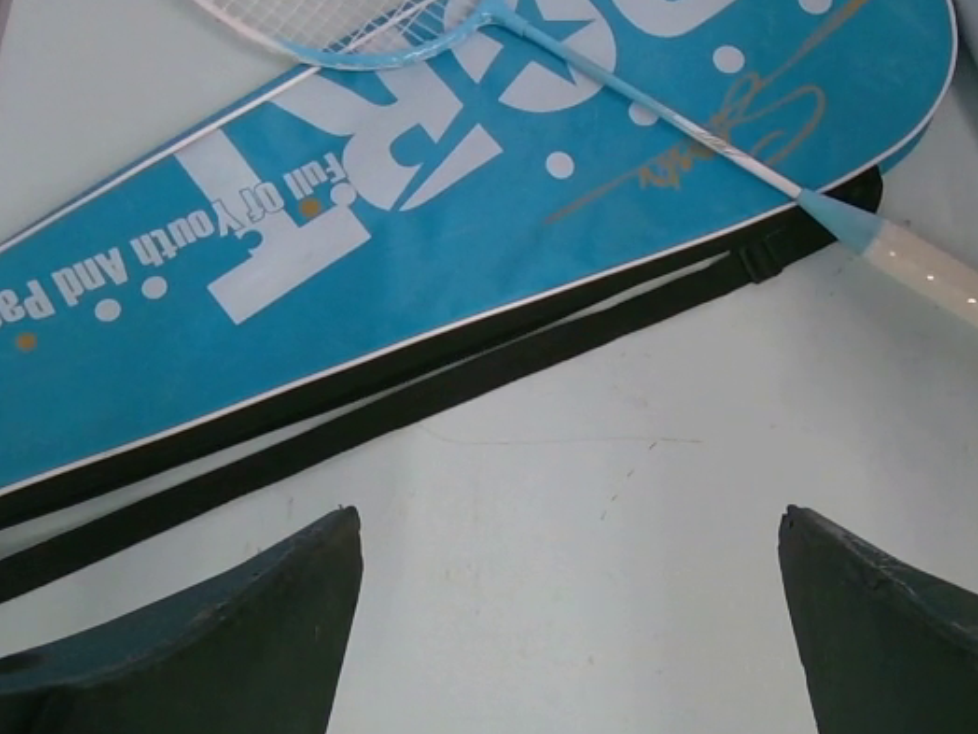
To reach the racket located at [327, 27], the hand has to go left.
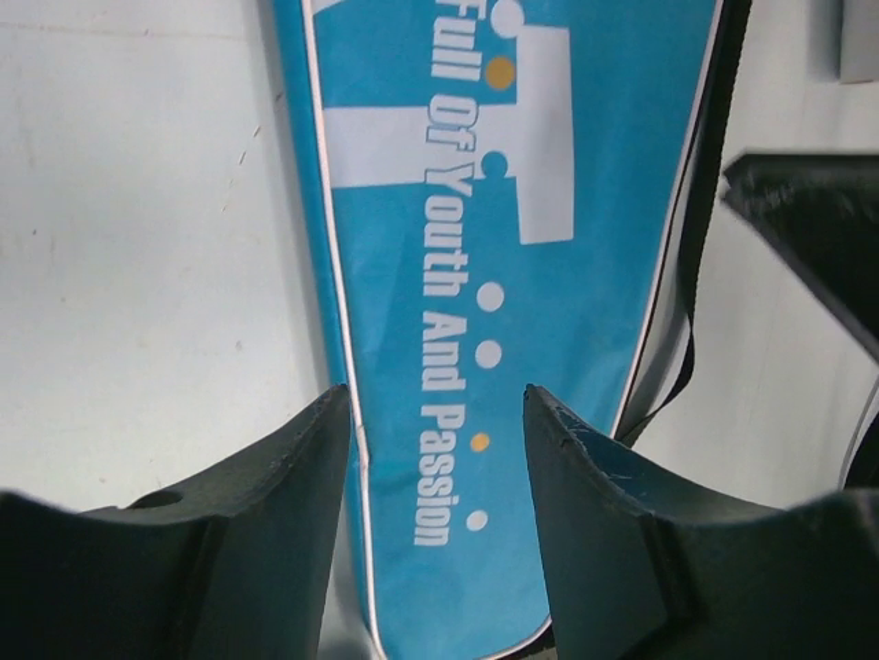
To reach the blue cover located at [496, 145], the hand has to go right.
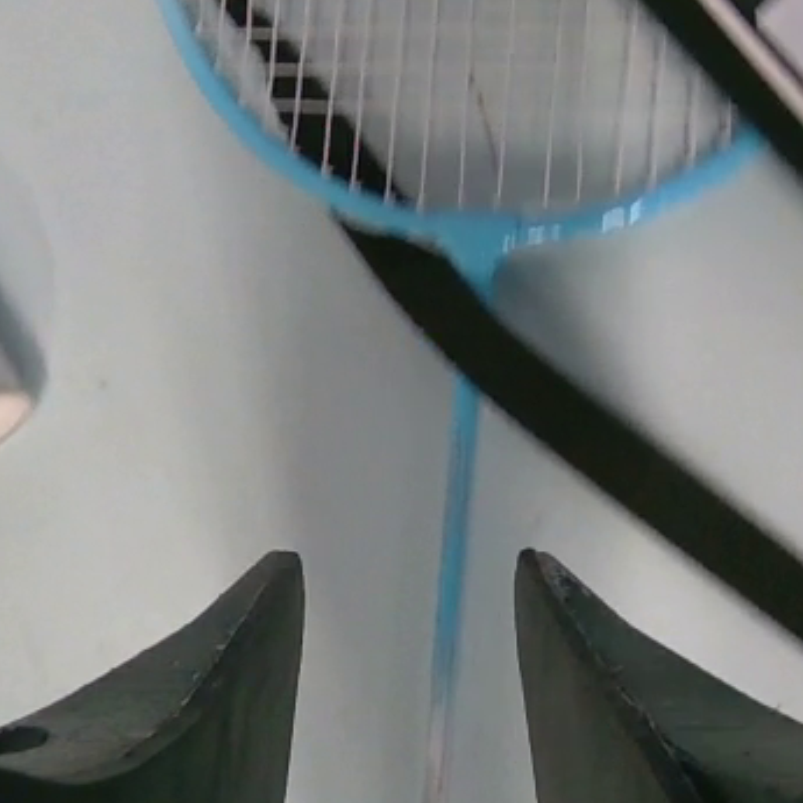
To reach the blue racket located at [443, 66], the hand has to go right.
